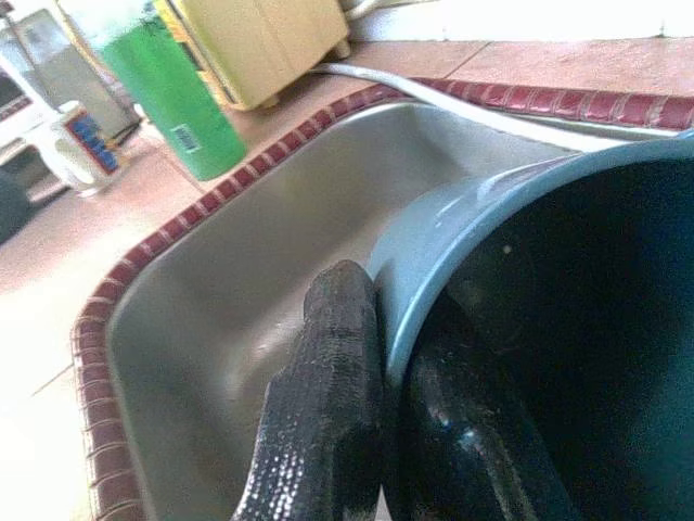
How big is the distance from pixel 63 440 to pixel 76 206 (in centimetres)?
34.5

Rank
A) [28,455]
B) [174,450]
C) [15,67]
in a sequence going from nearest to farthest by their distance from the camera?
[28,455] → [174,450] → [15,67]

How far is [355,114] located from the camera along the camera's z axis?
39.8 centimetres

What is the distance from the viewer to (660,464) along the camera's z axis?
90 mm

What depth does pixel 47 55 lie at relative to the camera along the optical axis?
623 millimetres

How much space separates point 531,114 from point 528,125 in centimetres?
1.5

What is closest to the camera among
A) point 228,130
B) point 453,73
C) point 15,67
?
point 453,73

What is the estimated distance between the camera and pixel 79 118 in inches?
20.03

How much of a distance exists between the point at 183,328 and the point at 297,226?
0.142 m

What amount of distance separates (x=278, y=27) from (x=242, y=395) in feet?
1.162

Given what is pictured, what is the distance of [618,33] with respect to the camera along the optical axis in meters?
0.279

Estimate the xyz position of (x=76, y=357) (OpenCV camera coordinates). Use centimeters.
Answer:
(-17.7, 6.7, 28.0)

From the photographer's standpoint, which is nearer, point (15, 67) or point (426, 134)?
point (426, 134)

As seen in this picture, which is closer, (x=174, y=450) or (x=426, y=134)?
(x=174, y=450)

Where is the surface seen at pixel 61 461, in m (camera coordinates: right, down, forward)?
(-0.142, 0.103, 0.213)

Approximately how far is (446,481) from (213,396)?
36.8 cm

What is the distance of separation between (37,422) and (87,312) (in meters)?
0.099

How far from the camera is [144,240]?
1.195 feet

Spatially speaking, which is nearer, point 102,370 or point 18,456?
point 18,456

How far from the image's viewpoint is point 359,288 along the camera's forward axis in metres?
0.070

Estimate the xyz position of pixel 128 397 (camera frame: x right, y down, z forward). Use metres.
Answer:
(-0.136, 0.089, 0.268)

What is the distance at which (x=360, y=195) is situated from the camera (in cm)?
44.1

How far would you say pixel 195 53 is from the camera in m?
0.403
